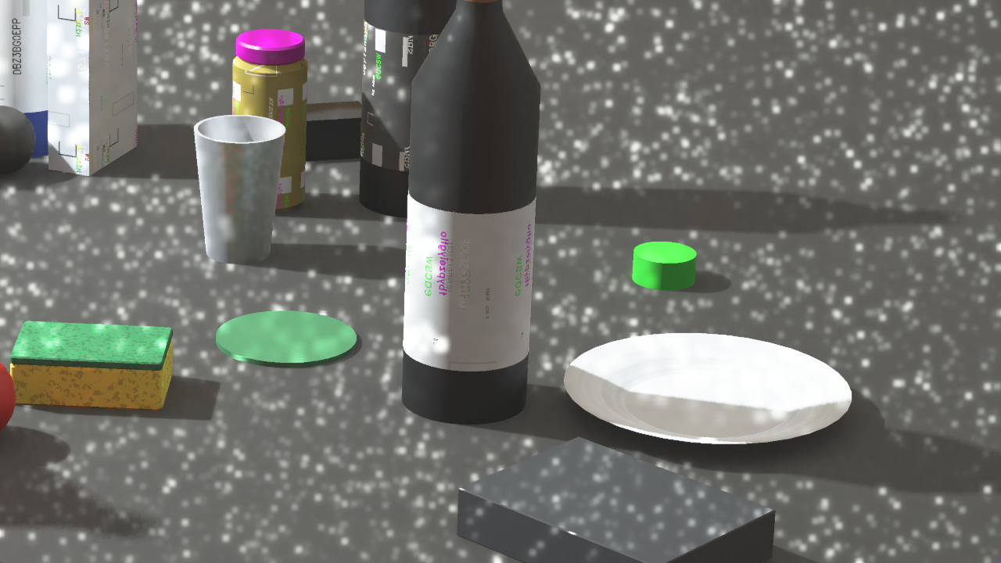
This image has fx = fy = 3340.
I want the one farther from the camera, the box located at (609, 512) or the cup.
the cup
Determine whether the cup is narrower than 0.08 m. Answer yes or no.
yes
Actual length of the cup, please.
0.12 m
